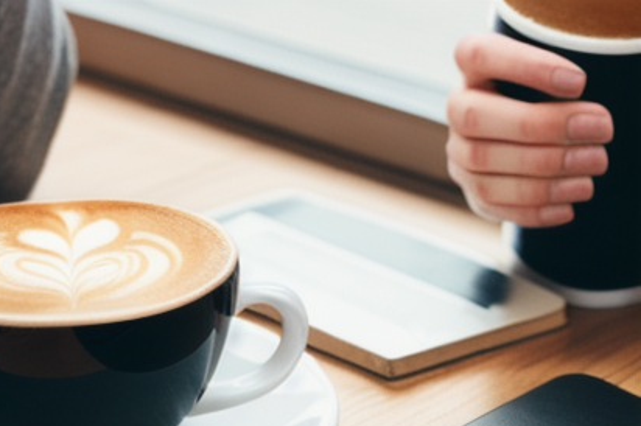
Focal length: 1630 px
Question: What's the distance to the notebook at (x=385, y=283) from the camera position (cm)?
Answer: 65.2 centimetres

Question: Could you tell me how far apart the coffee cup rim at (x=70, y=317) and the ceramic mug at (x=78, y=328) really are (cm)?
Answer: 0.4 centimetres

